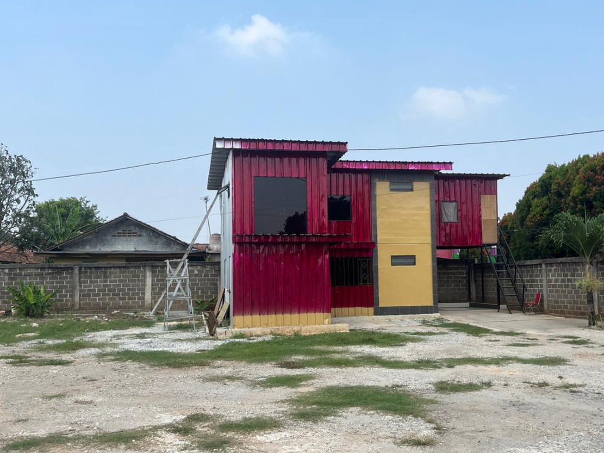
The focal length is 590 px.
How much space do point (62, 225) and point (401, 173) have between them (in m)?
25.3

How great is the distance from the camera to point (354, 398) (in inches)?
297

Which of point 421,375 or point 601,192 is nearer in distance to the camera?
point 421,375

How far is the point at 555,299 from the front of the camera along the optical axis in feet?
64.8

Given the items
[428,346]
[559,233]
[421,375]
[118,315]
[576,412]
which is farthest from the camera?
[118,315]

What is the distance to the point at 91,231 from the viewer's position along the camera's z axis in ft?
96.7

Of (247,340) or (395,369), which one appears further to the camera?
(247,340)

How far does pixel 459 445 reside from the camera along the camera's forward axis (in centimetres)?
553

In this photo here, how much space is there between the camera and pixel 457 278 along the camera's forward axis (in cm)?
2725

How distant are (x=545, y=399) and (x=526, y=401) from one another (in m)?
0.31

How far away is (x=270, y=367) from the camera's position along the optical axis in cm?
1039

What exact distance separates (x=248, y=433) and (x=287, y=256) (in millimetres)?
10207

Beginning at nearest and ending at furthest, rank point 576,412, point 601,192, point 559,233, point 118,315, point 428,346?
1. point 576,412
2. point 428,346
3. point 559,233
4. point 118,315
5. point 601,192

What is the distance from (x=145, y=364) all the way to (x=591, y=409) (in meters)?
7.66

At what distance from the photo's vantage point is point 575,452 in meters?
5.21

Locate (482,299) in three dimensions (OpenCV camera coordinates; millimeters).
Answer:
(8049, 3252, 25731)

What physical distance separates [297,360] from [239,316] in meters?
4.89

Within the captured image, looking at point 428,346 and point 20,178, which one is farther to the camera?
point 20,178

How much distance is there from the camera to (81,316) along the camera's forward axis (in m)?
21.9

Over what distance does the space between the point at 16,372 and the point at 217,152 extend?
8.63 m

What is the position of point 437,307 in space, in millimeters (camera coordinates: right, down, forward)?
(4814, 2883, 20692)

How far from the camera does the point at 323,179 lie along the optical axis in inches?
655

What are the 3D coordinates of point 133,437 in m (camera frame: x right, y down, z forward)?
(-1.69, 2.13, 6.04)
